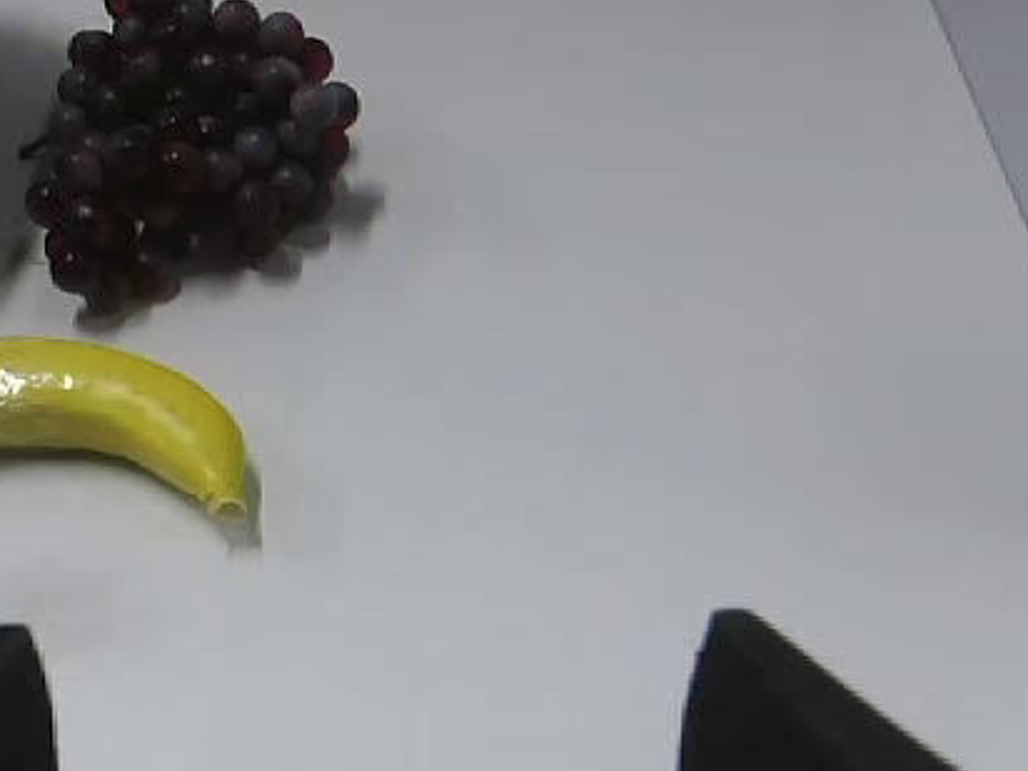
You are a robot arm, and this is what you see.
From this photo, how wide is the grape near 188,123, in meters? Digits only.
0.114
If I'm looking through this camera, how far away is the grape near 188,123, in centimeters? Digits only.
49.0
